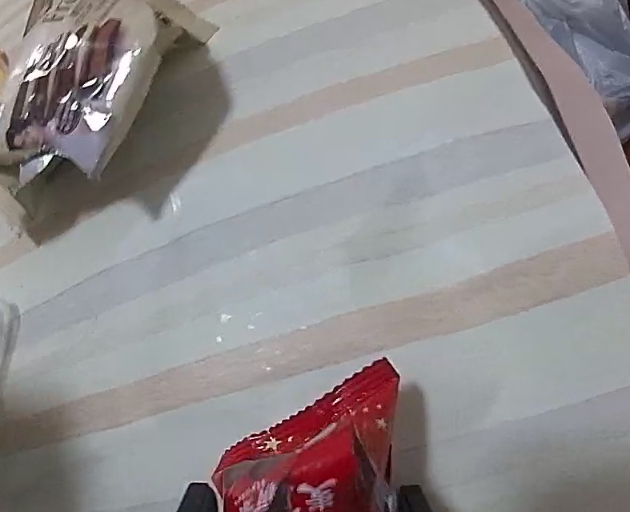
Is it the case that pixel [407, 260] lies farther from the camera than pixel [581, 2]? no
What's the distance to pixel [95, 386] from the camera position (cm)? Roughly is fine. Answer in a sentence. Pixel [95, 386] sits about 17 centimetres away.
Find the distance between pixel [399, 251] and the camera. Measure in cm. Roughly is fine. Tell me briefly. Looks like 16 centimetres.
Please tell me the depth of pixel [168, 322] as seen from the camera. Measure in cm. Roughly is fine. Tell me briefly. Close to 17 centimetres.
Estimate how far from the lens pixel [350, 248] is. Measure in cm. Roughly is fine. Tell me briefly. About 16 centimetres from the camera.
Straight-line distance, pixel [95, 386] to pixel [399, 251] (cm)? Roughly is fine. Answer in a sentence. The distance is about 12 centimetres.
